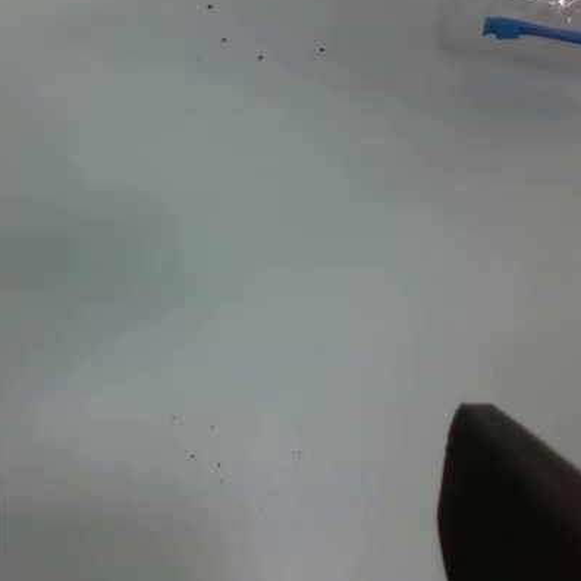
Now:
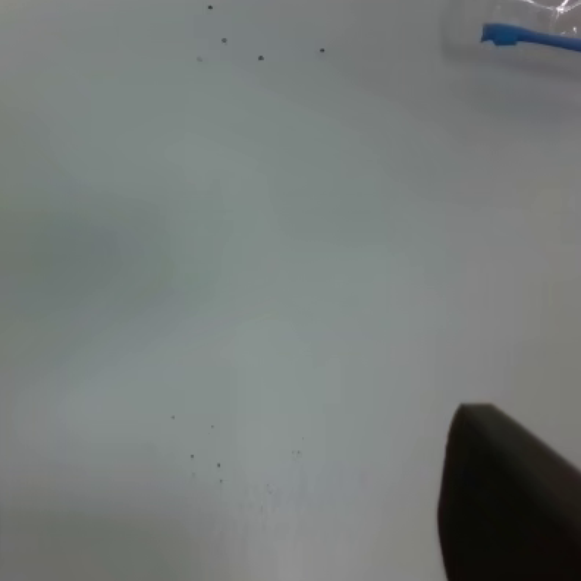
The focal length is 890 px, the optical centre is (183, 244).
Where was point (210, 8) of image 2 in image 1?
[209, 7]
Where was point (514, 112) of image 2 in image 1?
[515, 108]
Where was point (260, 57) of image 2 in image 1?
[260, 57]
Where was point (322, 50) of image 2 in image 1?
[321, 48]
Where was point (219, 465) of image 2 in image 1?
[219, 465]
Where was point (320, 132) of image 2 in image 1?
[320, 130]
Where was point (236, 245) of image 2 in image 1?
[236, 244]
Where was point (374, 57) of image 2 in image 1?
[374, 55]
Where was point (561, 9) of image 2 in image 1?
[562, 3]
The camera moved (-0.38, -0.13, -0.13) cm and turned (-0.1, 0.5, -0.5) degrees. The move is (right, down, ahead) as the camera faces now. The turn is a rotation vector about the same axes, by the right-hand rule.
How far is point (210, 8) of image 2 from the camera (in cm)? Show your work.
Match in image 1: (209, 7)
Lens distortion: small
With the camera's turn undone = (209, 7) rotated by (0.1, -0.5, 0.5) degrees = (203, 6)
Parallax in x = 203 - 210 = -7 px, too small to triangulate
Estimated depth ≈ 50.5 cm
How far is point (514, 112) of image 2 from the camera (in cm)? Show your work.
Match in image 1: (515, 108)
Lens distortion: small
With the camera's turn undone = (515, 108) rotated by (0.1, -0.5, 0.5) degrees = (507, 110)
Parallax in x = 507 - 514 = -7 px, too small to triangulate
Estimated depth ≈ 45.7 cm
